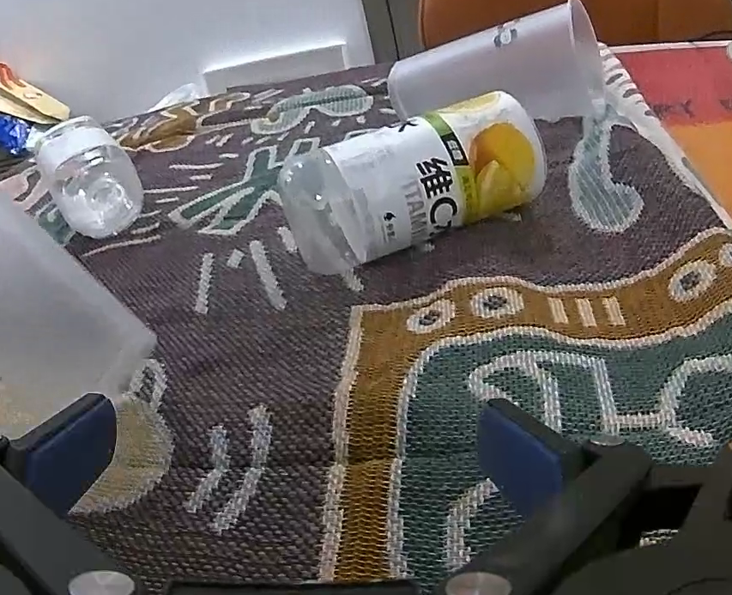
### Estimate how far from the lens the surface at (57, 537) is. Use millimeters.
about 62 millimeters

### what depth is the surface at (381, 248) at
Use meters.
about 0.311 meters

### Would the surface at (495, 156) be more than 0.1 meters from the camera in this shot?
yes

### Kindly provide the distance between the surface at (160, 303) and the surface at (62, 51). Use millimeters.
about 1936 millimeters

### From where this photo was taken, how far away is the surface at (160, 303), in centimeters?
about 33.3 centimeters

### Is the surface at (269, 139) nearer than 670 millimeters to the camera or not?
yes

